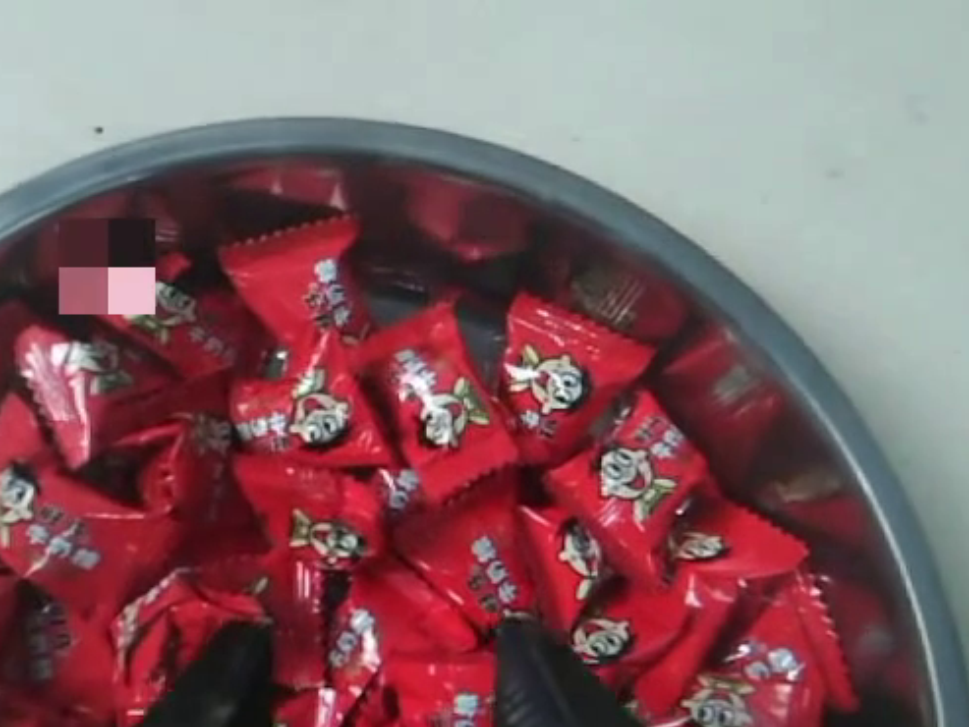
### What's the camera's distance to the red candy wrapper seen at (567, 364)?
about 19.6 cm

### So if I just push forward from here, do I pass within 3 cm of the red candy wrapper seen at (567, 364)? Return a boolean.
false

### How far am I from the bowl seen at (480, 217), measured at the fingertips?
about 10.9 cm

